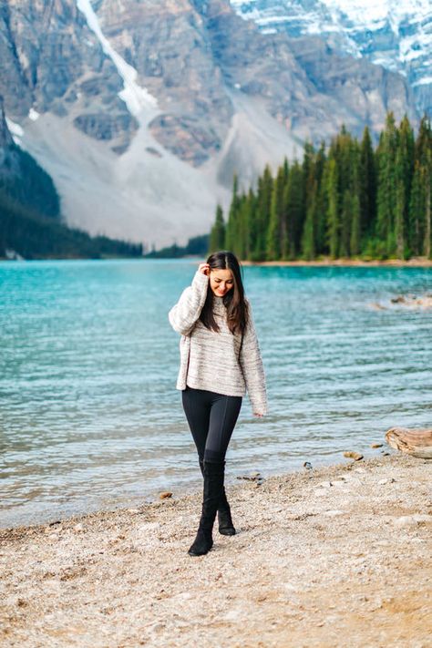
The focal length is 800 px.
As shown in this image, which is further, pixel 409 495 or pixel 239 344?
pixel 409 495

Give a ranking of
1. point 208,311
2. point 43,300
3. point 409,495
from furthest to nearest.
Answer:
point 43,300 → point 409,495 → point 208,311

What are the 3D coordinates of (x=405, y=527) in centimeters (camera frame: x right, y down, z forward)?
(196, 211, 828)

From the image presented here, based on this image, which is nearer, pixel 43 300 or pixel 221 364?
pixel 221 364

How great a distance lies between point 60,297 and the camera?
6988cm

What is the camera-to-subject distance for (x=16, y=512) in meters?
10.3

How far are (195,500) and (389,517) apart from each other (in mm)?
2784

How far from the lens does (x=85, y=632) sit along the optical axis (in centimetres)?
604

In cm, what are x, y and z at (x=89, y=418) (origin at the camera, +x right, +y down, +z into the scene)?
(-272, 204, 1720)

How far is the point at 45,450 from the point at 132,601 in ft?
25.9

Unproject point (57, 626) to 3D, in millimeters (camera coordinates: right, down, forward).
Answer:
(-1221, 2337, 6160)

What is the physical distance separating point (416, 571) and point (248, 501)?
3.36 m

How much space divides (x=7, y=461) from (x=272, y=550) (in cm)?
690

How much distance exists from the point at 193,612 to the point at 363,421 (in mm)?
10676

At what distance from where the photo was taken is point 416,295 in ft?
180

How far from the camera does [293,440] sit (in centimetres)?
1472

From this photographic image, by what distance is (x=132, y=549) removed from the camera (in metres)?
8.05

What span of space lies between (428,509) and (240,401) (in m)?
2.81

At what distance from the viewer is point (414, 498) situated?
9539mm

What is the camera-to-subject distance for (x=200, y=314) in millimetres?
7750

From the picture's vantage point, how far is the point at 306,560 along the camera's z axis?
7.31 metres

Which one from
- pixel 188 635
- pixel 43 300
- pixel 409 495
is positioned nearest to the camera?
pixel 188 635

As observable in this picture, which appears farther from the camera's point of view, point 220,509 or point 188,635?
point 220,509
